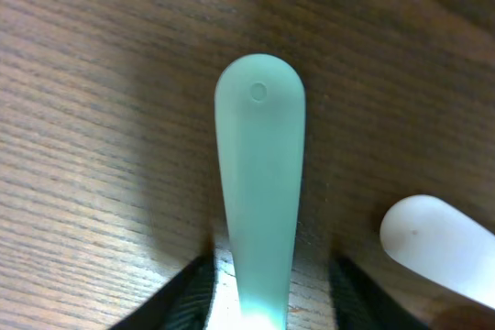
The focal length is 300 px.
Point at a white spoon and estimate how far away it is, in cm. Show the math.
Pixel: (434, 239)
Opposite edges: (459, 294), (493, 235)
Size in the image = √((493 - 459)² + (294 - 235)²) = 68 px
True size ≈ 2.1 cm
Depth = focal length · true size / size in the image = 300 · 2.1 / 68 = 9.3 cm
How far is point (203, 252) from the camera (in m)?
0.093
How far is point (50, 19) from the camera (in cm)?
7.2
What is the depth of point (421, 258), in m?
0.088
